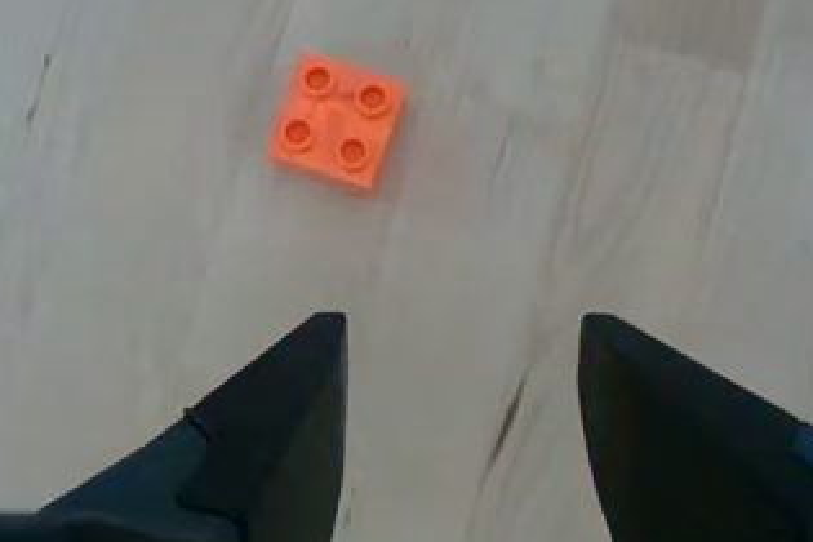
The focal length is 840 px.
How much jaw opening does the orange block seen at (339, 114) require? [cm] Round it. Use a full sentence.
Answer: For the orange block seen at (339, 114), the width is 3 cm.
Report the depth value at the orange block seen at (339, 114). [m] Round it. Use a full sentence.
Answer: The depth of the orange block seen at (339, 114) is 0.23 m.
